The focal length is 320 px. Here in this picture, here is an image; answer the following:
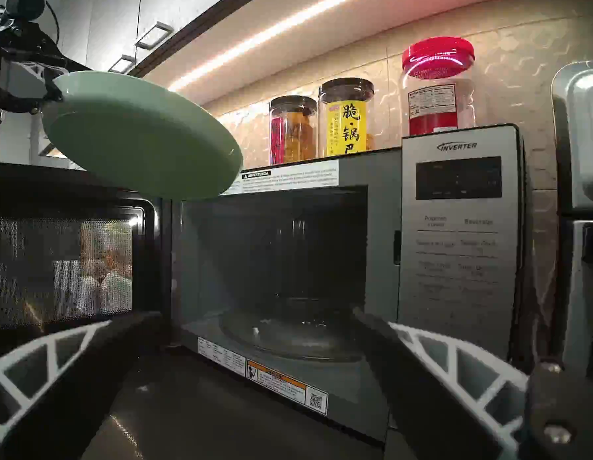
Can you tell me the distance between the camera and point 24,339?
14.09 inches

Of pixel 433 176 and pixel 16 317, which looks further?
pixel 16 317

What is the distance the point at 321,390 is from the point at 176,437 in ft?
0.556

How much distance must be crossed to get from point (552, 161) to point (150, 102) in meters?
0.609

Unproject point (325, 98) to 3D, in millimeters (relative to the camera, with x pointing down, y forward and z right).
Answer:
(-227, 555, 53)

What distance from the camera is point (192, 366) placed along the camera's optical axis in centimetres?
48.3

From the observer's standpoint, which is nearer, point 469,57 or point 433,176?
point 433,176

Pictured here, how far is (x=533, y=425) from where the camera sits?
0.165 ft

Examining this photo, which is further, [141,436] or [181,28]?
[181,28]

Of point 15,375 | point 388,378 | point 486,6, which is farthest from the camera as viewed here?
point 486,6

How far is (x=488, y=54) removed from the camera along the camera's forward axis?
564mm

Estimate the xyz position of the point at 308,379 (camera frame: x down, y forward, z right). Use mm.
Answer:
(179, 380, 18)

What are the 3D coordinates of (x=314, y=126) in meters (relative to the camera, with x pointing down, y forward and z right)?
(-0.207, 0.641, 0.038)

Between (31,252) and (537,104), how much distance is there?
2.712ft

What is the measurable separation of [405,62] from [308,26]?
0.807 feet

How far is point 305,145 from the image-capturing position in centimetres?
62.1

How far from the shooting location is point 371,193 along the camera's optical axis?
0.327 meters

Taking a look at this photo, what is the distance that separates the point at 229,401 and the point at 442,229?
0.330 meters

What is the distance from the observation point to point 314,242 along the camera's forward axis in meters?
0.780

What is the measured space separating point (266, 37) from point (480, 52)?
17.30 inches

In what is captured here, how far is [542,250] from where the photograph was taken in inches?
20.34

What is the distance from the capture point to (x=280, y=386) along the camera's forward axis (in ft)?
1.299

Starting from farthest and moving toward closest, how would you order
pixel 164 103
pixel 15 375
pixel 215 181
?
pixel 215 181, pixel 164 103, pixel 15 375
